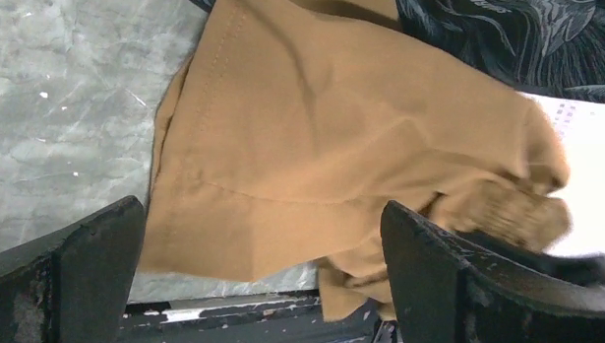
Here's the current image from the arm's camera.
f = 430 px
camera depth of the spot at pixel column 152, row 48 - 22.1 centimetres.
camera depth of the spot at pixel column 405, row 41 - 25.8 centimetres.
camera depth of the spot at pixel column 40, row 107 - 19.3 centimetres.
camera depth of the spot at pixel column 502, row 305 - 7.1 centimetres.
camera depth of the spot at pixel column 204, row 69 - 23.8 centimetres.
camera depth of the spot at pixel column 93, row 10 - 19.4 centimetres.
